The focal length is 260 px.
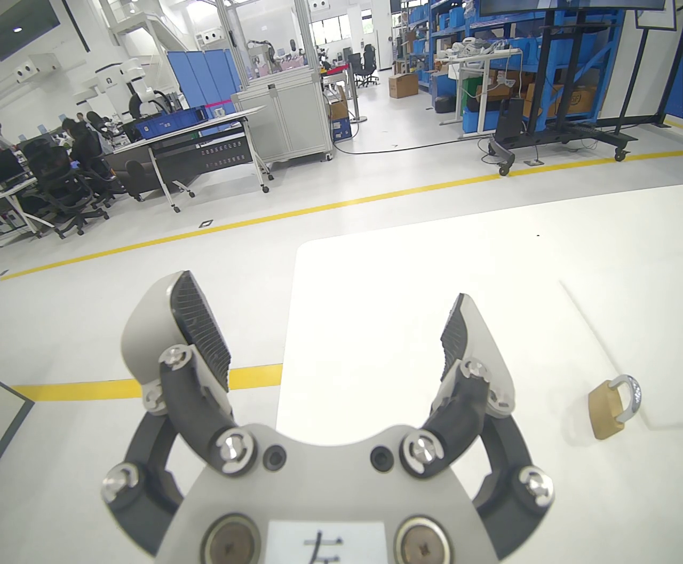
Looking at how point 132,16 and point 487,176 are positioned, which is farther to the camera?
point 132,16

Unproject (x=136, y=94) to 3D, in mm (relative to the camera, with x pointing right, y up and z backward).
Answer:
(-2258, 2170, -2747)

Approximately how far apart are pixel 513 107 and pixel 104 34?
751.0cm

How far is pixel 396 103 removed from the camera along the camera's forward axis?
14.160 feet

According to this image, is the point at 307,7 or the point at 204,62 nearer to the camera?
the point at 307,7

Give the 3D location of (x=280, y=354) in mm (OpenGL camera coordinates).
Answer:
(-238, -328, -1175)

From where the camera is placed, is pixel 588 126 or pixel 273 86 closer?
pixel 588 126

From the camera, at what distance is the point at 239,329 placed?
1.330 m

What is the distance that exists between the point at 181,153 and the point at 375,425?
3.099m

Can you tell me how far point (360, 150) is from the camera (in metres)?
2.949

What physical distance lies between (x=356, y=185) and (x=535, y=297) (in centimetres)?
217.1

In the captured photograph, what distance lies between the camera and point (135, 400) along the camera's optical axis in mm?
1124

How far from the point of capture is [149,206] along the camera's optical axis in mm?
3015

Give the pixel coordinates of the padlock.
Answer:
(609, 408)

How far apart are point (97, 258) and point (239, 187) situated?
60.16 inches

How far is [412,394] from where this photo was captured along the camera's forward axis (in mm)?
274

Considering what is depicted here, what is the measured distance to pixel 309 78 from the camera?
2449 mm

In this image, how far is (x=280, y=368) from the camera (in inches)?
43.96
